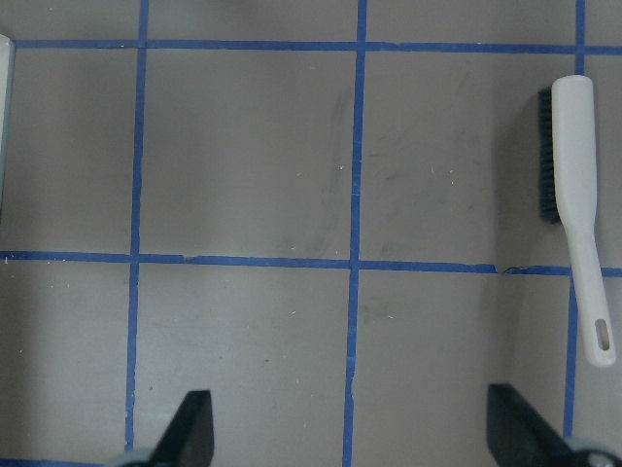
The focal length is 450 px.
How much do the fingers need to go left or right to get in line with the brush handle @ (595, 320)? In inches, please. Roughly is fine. Roughly 9 in to the right for the brush handle @ (595, 320).
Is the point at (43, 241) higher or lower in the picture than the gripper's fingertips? The point at (43, 241) is higher in the picture.
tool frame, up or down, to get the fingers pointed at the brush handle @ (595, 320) In the gripper frame, pointing straight at the brush handle @ (595, 320) requires the gripper to move down.
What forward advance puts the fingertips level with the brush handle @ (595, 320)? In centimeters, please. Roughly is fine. 24 cm from the fingertips.
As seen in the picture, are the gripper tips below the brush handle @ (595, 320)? Yes.
